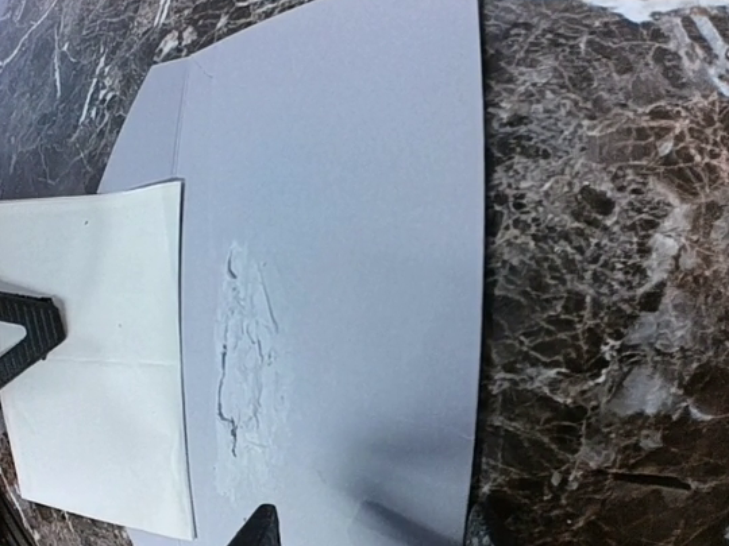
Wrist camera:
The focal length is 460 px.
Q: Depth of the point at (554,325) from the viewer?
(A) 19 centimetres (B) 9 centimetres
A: B
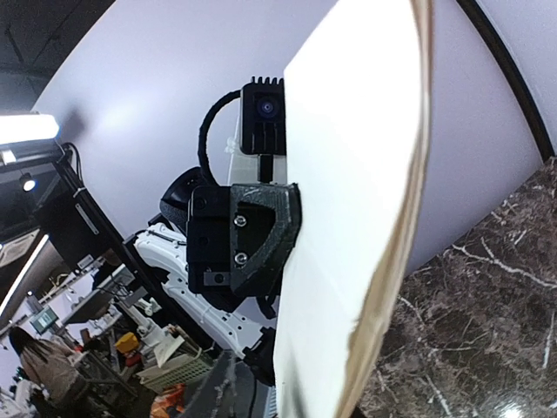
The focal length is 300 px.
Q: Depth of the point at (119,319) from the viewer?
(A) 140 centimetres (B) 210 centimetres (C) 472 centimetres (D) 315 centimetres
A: D
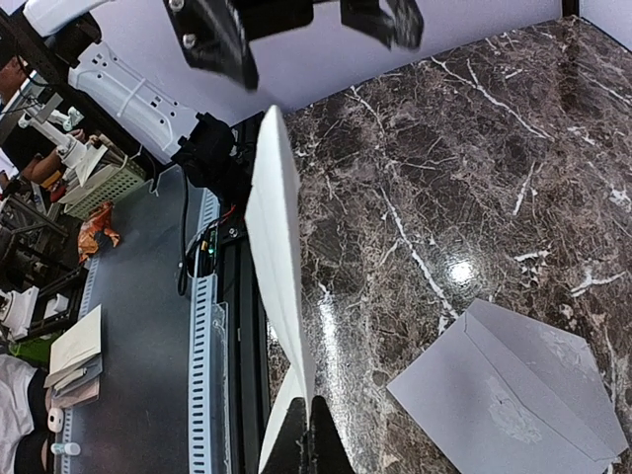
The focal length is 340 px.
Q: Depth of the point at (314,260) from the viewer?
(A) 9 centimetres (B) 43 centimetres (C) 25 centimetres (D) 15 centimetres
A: B
